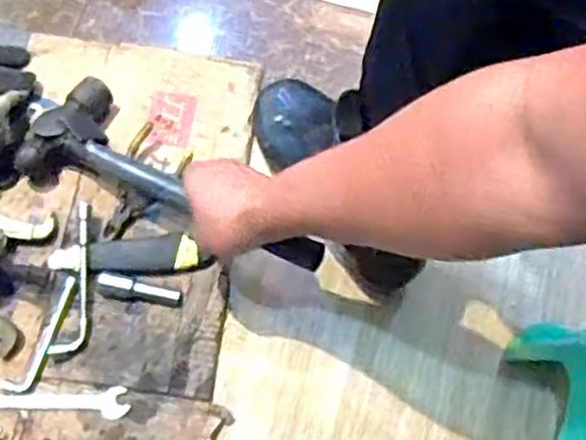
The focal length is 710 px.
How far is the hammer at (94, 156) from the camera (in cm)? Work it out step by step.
Edges: (21, 142), (324, 245)
Actual span parallel to the image plane ≈ 30.0 cm
Apparent span = sqrt((324 - 21)^2 + (245 - 142)^2) = 320 px
Distance from the camera = focal length * actual span / apparent span = 710 * 30.0 / 320 = 66.6 cm
